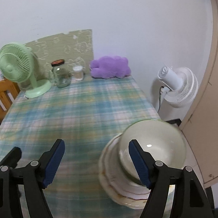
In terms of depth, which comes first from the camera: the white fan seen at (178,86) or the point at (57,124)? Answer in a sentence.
Looking at the white fan seen at (178,86) and the point at (57,124), the camera sits closer to the point at (57,124).

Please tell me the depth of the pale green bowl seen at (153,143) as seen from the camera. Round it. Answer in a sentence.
The pale green bowl seen at (153,143) has a depth from the camera of 21 centimetres.

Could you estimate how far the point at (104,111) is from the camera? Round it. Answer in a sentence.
The point at (104,111) is at a depth of 41 centimetres.

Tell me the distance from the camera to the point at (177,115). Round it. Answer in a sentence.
The point at (177,115) is at a depth of 118 centimetres.

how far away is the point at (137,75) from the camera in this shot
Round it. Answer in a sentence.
The distance between the camera and the point at (137,75) comes out to 73 centimetres.

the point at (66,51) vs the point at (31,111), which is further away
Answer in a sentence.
Between the point at (66,51) and the point at (31,111), the more distant from the lens is the point at (66,51).

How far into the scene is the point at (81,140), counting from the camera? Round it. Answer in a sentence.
The depth of the point at (81,140) is 32 centimetres.

